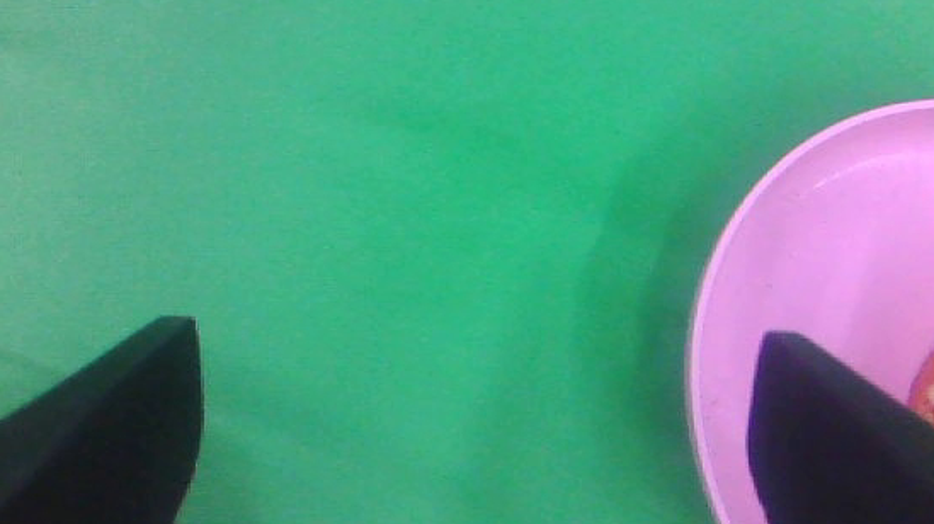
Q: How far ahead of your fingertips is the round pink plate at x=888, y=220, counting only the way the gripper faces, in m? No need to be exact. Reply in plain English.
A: Projected onto the approach axis, the distance from the fingertips to the round pink plate at x=888, y=220 comes to 0.19 m.
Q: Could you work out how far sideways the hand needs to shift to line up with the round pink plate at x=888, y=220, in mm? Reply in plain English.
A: Compared with the fingertips, the round pink plate at x=888, y=220 sits off to the side by 154 mm to the right.
